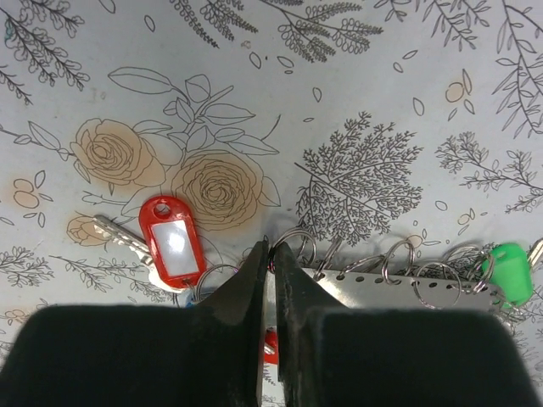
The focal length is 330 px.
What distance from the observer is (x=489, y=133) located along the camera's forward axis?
0.135m

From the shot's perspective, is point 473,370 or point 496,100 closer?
point 473,370

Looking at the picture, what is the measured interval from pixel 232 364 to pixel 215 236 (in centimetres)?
10.3

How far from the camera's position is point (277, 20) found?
10.5 centimetres

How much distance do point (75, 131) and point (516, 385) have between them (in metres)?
0.135

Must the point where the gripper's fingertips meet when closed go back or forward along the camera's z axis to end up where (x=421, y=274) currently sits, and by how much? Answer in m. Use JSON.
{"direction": "forward", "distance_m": 0.026}

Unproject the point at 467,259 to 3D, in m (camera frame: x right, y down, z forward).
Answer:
(0.101, 0.027, 0.173)

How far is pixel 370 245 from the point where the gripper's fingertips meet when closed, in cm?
4.9

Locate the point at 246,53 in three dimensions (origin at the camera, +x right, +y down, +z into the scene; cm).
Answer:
(-0.9, -5.1, 11.0)

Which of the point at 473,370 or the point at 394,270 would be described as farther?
the point at 394,270

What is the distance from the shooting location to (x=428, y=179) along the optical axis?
5.66 inches

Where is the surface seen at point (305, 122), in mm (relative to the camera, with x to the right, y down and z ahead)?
(12, -32, 125)

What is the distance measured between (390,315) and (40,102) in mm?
129

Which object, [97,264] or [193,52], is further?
[97,264]

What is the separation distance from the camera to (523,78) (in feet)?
0.405

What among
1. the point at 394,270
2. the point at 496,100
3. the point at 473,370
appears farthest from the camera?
the point at 394,270

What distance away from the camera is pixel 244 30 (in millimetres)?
106

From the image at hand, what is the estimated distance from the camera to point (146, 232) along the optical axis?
0.464 feet

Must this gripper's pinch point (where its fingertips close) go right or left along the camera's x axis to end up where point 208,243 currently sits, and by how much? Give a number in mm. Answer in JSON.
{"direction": "left", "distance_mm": 29}

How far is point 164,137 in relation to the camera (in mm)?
122

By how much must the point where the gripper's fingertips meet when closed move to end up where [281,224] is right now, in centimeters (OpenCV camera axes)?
(0.4, -1.1, 0.0)

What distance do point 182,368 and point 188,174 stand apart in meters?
0.108

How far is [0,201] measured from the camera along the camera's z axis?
130mm

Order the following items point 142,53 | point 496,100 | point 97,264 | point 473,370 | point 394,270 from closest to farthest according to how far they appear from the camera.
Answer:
point 473,370 < point 142,53 < point 496,100 < point 97,264 < point 394,270

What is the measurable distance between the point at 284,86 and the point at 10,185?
0.364 ft

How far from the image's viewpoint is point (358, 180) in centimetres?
14.1

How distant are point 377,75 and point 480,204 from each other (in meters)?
0.084
